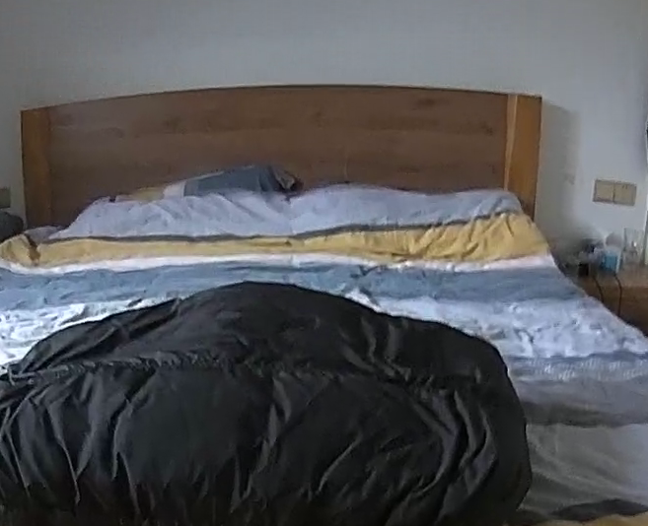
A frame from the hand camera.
Prompt: How far is point <445, 346> from where the picture was taken?
[A] 1 ft [B] 2 ft
Response: B

Prompt: Guess how far point <2, 11> is from the lens.
[A] 6 ft [B] 12 ft
Response: A

Prompt: What distance is point <626, 152> from the camera at?
[A] 6 ft [B] 13 ft
Response: A

Prompt: Does point <633, 230> or point <195, 255> sit farther from the camera?
[A] point <195, 255> [B] point <633, 230>
Response: B

Prompt: Give an estimate of the distance between point <633, 230> and point <2, 11>.
[A] 5 ft [B] 8 ft [C] 3 ft
Response: B

Prompt: distance camera point <164, 185>
[A] 10 ft [B] 7 ft
Response: B

